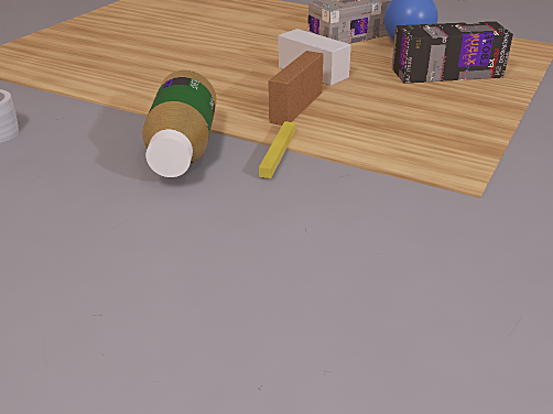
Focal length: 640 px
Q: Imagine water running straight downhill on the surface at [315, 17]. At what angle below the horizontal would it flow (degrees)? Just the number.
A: 90
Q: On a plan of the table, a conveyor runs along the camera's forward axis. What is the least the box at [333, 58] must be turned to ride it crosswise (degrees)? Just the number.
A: 43
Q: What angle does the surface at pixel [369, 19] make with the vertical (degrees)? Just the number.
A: 0
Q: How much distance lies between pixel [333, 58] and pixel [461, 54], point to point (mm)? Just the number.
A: 123
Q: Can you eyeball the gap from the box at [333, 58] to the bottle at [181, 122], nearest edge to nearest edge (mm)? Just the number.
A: 130
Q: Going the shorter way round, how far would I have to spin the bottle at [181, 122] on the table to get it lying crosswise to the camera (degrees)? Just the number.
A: 89
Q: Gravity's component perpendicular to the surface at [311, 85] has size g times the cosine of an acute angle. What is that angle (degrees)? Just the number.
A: 90
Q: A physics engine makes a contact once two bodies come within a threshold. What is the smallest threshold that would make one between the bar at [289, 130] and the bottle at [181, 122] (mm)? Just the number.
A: 42
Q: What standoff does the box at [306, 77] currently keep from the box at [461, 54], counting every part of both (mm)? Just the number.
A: 83
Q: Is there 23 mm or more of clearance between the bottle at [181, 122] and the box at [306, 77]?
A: Yes.
